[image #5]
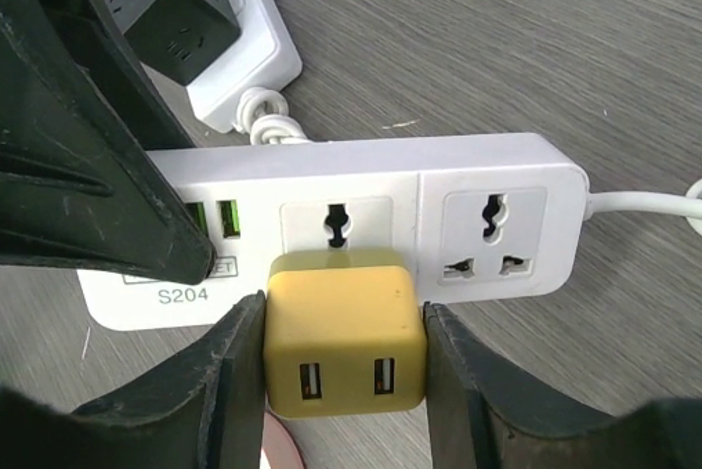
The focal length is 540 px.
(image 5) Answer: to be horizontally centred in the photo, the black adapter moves right.
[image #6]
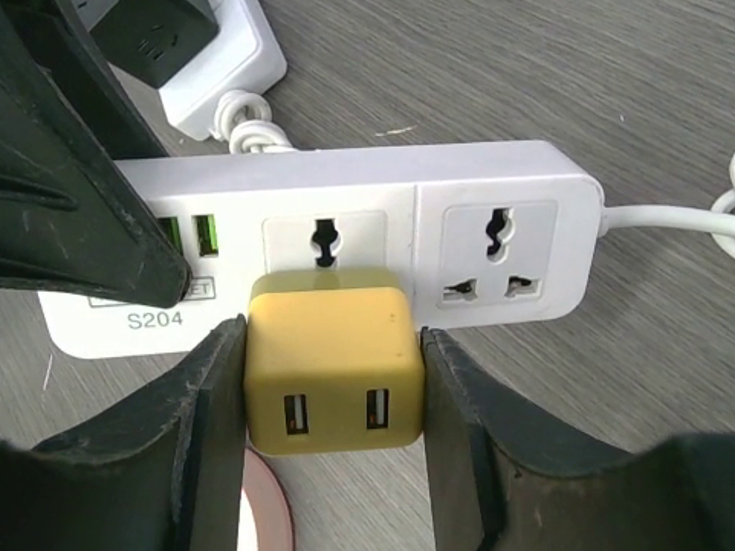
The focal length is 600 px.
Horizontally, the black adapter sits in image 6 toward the left.
